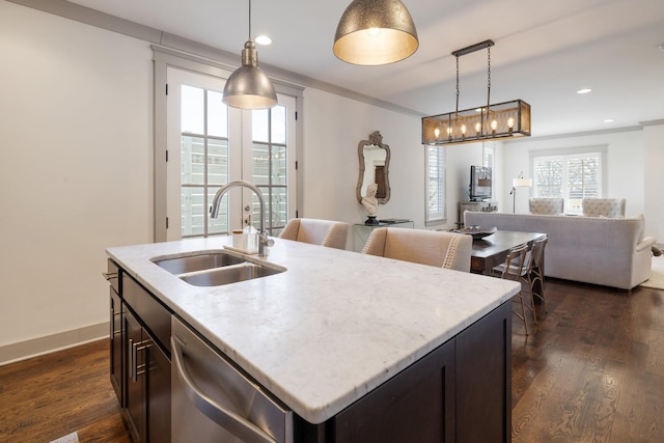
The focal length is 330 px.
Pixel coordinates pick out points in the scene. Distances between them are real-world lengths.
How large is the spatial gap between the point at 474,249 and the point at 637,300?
2.49 metres

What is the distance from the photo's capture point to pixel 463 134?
3789mm

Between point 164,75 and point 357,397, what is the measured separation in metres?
3.33

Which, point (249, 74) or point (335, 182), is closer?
point (249, 74)

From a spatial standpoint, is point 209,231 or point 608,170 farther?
point 608,170

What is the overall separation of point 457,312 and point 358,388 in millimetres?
439

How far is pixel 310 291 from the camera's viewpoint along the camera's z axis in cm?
110

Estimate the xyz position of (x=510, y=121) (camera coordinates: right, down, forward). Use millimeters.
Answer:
(1835, -1021, 3404)

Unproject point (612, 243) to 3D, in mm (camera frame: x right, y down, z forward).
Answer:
(3322, 258, 3930)

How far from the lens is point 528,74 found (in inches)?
161

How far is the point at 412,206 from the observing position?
19.4 ft

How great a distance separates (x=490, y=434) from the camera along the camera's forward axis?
3.38ft

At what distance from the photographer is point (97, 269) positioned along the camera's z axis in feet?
9.05

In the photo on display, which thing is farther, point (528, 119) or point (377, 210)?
point (377, 210)

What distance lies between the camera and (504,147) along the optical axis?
31.1 feet

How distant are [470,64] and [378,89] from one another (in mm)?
1280

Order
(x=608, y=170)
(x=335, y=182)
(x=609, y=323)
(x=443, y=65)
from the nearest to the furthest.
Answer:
1. (x=609, y=323)
2. (x=443, y=65)
3. (x=335, y=182)
4. (x=608, y=170)

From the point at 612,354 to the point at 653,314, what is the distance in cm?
130

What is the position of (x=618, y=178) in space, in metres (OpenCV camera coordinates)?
(6.57, -0.97, 7.60)

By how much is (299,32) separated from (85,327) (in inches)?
122

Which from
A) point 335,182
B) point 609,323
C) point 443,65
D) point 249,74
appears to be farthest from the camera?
point 335,182

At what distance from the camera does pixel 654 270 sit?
5016 mm

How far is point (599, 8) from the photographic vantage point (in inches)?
105
